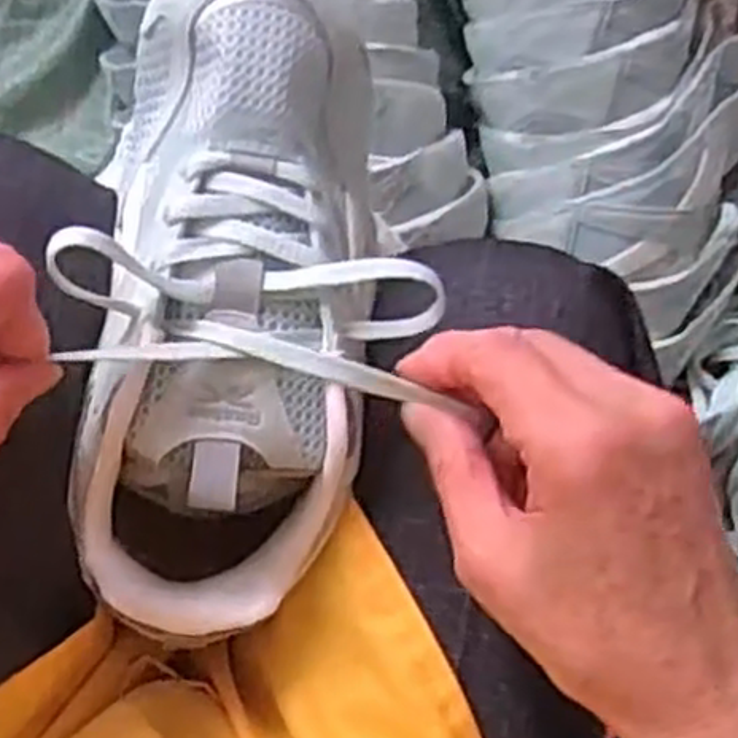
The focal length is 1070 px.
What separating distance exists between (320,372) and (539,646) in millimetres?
112

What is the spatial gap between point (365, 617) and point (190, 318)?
4.84 inches

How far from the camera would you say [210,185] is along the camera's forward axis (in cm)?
37.0

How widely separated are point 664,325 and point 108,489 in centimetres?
45.6

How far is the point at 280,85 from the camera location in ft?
1.25

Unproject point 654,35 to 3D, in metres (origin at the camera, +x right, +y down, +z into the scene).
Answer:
(0.175, -0.204, 0.711)

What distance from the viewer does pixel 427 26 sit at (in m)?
0.82

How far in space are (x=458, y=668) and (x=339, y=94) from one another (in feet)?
0.70

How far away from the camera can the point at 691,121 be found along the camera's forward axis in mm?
718

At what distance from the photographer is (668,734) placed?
0.30m

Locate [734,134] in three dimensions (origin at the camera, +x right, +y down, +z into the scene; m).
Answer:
(0.234, -0.149, 0.740)

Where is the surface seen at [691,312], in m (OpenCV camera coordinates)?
(0.209, -0.034, 0.736)

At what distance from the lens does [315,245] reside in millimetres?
372

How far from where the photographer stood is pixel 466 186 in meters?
0.73

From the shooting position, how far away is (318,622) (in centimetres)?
38.8

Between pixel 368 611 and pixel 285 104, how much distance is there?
0.593 feet

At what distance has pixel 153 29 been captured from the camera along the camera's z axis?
1.327 feet
